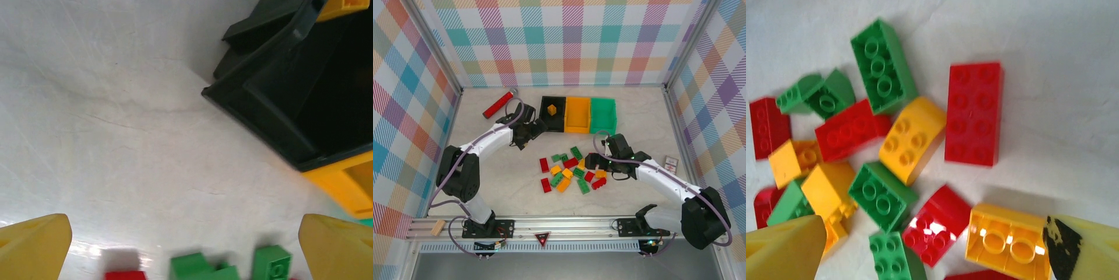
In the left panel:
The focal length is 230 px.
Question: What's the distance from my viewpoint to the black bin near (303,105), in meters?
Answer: 0.225m

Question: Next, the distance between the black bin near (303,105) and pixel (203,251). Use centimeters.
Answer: 17.1cm

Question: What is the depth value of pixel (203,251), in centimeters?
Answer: 21.3cm

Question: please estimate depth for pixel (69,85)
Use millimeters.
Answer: 143mm

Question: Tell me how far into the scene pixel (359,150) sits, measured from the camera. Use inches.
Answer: 6.6in

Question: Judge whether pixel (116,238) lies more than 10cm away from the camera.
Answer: yes

